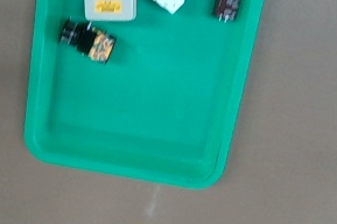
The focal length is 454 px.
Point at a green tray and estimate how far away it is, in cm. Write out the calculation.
Position in the image: (131, 130)
Endpoints: (34, 26), (250, 62)
Size in pixels = sqrt((250 - 34)^2 + (62 - 26)^2) = 219 px
Physical size: about 26.7 cm
Distance from the camera = focal length * physical size / size in pixels = 454 * 26.7 / 219 = 55.4 cm
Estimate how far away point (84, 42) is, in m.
0.555
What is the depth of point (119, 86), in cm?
59.5
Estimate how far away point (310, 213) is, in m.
0.620
